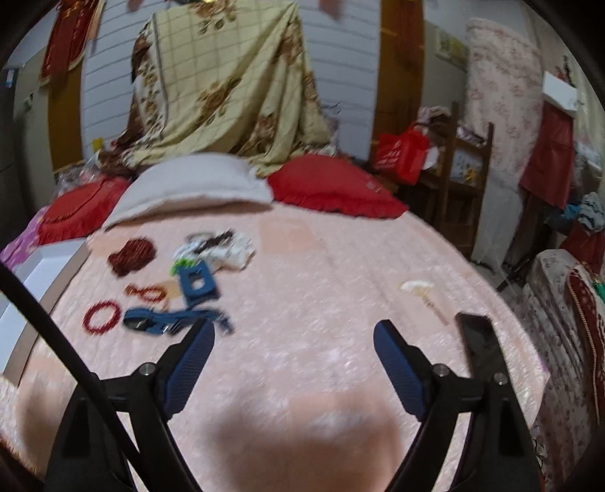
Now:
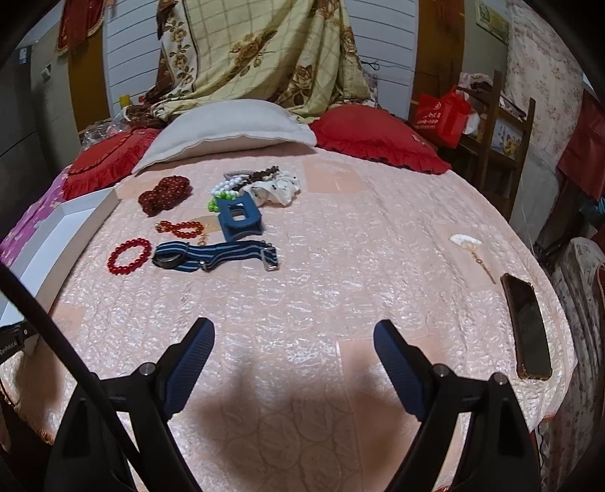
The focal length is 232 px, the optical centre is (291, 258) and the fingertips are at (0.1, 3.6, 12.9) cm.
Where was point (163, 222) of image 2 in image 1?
[130, 285]
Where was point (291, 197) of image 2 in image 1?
[245, 261]
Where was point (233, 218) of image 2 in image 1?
[191, 286]
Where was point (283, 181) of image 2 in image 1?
[237, 246]
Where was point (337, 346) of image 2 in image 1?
[285, 401]
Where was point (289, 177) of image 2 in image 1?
[244, 241]
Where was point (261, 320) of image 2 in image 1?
[217, 381]
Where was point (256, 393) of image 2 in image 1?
[218, 441]
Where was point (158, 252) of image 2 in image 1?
[127, 317]
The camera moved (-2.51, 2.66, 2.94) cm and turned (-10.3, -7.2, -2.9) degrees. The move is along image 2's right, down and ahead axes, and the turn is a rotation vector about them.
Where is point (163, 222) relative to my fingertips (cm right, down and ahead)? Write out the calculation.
In image 1: (130, 285)
Lens distortion: too large to triangulate
Depth by eye ≈ 29.1 cm
Right of the camera ≈ -18.3 cm
Down from the camera ≈ -5.2 cm
From the fingertips = (right, down, depth) − fingertips = (-18.3, -5.2, 29.1) − (0.1, 3.6, 12.9) = (-18.4, -8.8, 16.2) cm
Would the fingertips close on that exact spot? no
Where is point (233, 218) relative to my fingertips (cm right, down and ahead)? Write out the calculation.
In image 1: (191, 286)
Lens distortion: too large to triangulate
Depth by eye ≈ 30.3 cm
Right of the camera ≈ -7.9 cm
Down from the camera ≈ -5.4 cm
From the fingertips = (right, down, depth) − fingertips = (-7.9, -5.4, 30.3) − (0.1, 3.6, 12.9) = (-8.0, -9.0, 17.4) cm
Would the fingertips close on that exact spot? no
